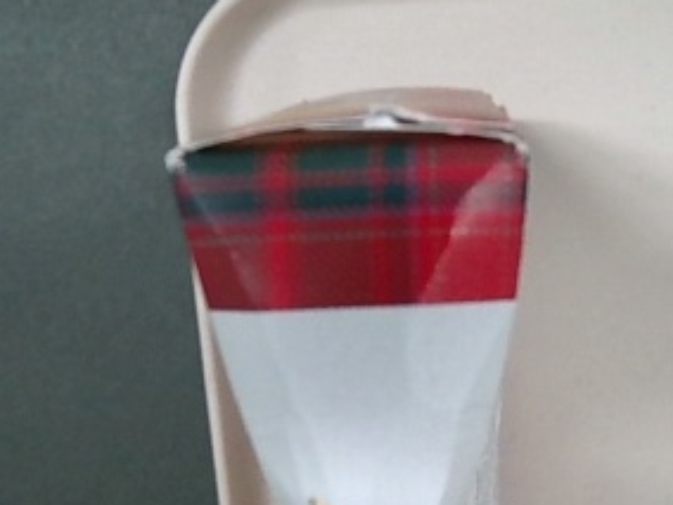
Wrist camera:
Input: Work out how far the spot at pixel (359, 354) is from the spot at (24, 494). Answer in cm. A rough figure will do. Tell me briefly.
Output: Somewhere around 17 cm.
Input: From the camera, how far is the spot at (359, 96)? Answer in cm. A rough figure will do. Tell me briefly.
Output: Roughly 23 cm.
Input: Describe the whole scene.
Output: A package with a tartan band and a plain white section lies on a pale, round-cornered tray. The tray sits on a dark grey-green surface, which shows along the left side. The picture is somewhat blurry.
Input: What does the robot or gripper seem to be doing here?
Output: It may be picking up or placing an item at the tray, but the photo alone doesn't make the task certain.
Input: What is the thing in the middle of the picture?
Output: It is a package with a red and green plaid band at its top end and a white area below.
